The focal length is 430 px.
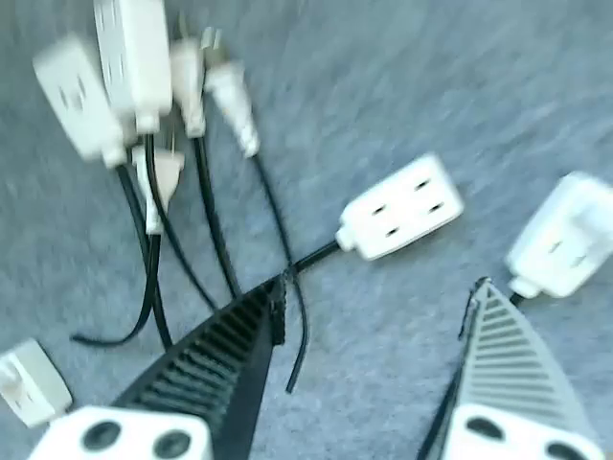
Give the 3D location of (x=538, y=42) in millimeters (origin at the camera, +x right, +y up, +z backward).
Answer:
(103, 84, -191)

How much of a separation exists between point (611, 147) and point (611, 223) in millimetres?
34

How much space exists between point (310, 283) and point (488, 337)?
0.138m

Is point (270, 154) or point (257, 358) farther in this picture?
point (270, 154)

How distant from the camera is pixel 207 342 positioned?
0.102 m

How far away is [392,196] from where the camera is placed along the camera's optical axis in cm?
21.0

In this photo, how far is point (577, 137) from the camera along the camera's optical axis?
19.4cm

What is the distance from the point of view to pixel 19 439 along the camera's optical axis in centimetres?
29.4

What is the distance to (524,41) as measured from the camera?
192 millimetres

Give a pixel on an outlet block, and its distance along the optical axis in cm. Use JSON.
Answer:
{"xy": [401, 207], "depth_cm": 20.9}

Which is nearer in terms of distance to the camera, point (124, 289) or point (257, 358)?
point (257, 358)

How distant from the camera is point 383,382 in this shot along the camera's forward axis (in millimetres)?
236

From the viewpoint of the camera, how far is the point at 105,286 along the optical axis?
260 millimetres

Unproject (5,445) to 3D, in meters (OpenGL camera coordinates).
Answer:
(-0.209, -0.148, -0.298)

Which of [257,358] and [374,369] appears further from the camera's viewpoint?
[374,369]

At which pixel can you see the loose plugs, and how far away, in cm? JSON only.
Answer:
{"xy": [232, 96], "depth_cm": 21.9}

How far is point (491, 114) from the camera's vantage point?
7.89 inches

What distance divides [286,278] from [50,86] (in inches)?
5.91

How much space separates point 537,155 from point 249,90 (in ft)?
0.466
